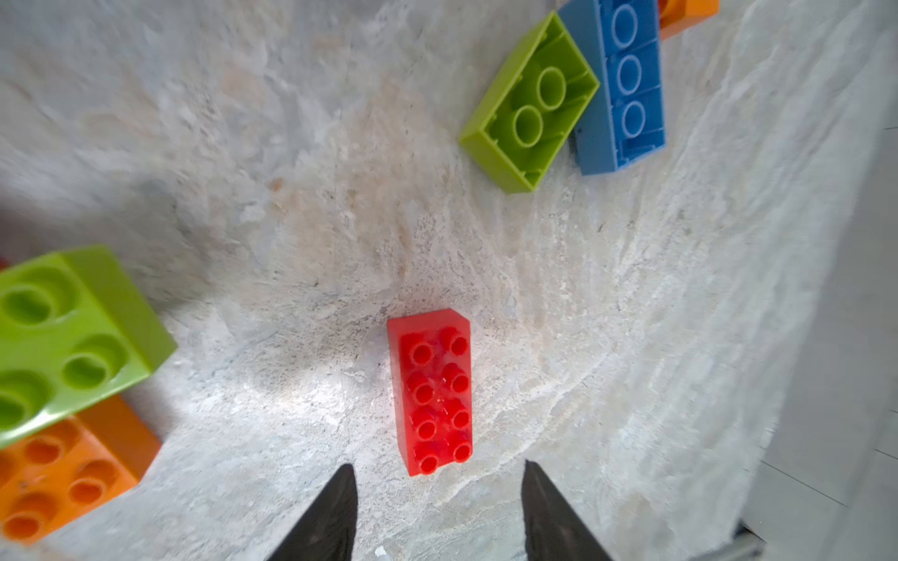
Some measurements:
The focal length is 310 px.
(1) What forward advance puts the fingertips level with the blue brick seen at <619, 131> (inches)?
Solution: 3.6
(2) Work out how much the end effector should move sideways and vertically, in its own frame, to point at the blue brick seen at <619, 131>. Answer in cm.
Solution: right 7.9, up 8.7
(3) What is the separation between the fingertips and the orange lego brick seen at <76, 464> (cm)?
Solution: 10.9
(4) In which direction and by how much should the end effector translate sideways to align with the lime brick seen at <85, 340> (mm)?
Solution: left 81
